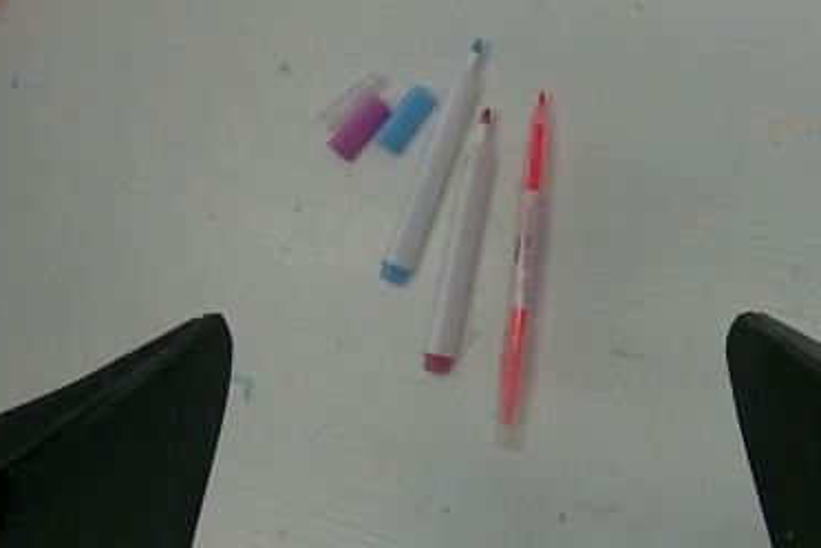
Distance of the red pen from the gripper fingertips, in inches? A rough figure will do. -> 9 inches
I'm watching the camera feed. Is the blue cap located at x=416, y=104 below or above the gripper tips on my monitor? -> above
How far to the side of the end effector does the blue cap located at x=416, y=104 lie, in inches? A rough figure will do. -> left 1 inch
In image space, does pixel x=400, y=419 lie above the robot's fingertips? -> no
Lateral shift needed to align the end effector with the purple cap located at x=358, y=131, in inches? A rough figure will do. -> left 2 inches
